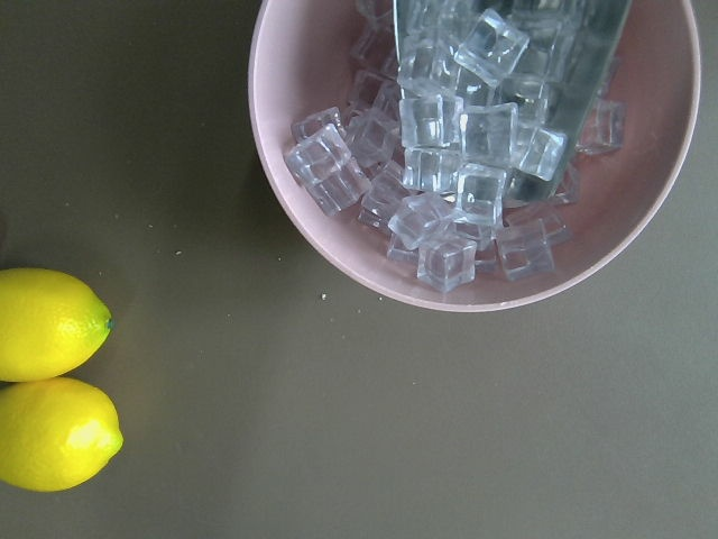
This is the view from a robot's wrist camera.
closer one? pixel (562, 108) / pixel (577, 204)
Pixel (562, 108).
If you measured from the camera, would pixel (682, 253) or pixel (314, 192) be closer?
Pixel (314, 192).
Distance from camera to pixel (127, 161): does it exceed 100 mm?
Yes.
More than 200 mm between the camera and pixel (516, 492)?
Yes.
